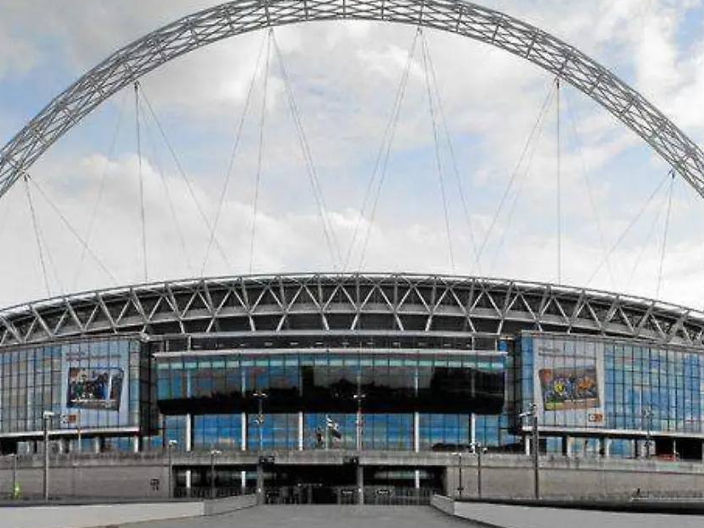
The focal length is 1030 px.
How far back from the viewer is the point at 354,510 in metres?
71.3

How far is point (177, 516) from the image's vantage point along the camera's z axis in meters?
54.5

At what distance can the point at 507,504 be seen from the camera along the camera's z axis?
3944 centimetres

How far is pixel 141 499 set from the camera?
51.2 metres

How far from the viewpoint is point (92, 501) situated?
135ft

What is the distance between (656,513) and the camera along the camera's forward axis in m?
18.8

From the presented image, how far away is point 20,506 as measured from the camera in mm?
32782

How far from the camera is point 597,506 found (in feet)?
77.1

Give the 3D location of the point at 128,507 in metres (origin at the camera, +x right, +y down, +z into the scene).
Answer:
(-9.92, 10.83, 45.74)

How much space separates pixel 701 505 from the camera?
16.6m
